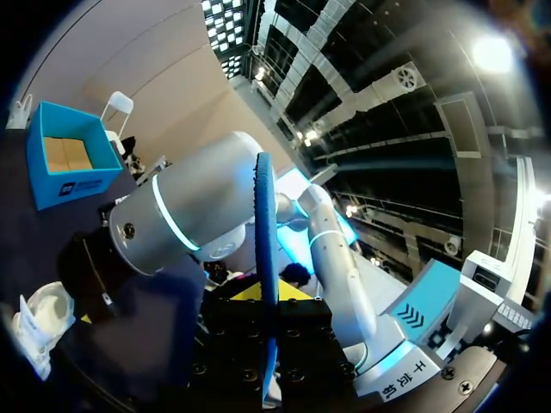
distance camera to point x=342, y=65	345 centimeters.
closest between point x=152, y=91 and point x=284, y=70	Point x=152, y=91.
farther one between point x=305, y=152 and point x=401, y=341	Point x=305, y=152.
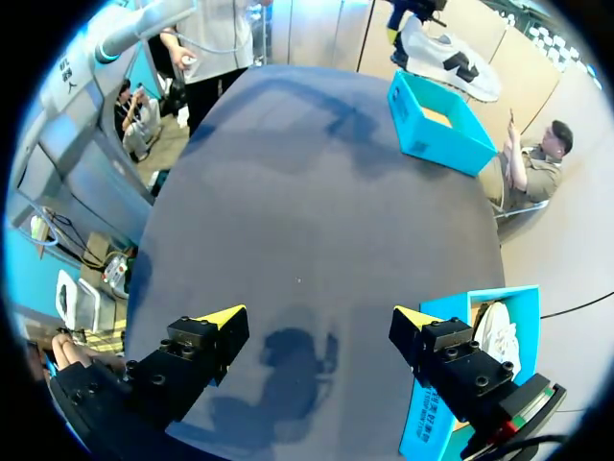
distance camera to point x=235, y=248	37 centimeters.
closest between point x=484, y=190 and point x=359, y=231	Point x=359, y=231.
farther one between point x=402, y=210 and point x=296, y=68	Point x=296, y=68.
